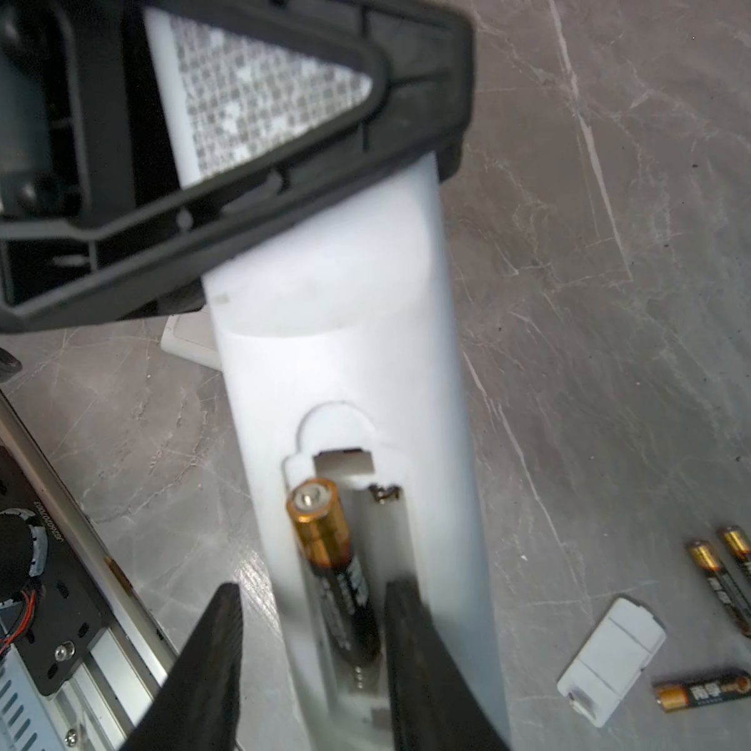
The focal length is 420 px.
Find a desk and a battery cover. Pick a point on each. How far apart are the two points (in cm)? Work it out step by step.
Desk: pixel (709, 260), depth ≈ 26.7 cm
Battery cover: pixel (612, 661), depth ≈ 22.6 cm
Gap in the image plane ≈ 23.0 cm
Depth gap = 26.7 − 22.6 = 4.1 cm
Total distance = √(gap in the image plane² + depth gap²) = √(23.0² + 4.1²) = 23.4 cm
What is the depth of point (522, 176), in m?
0.32
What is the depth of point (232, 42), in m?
0.07
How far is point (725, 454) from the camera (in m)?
0.24
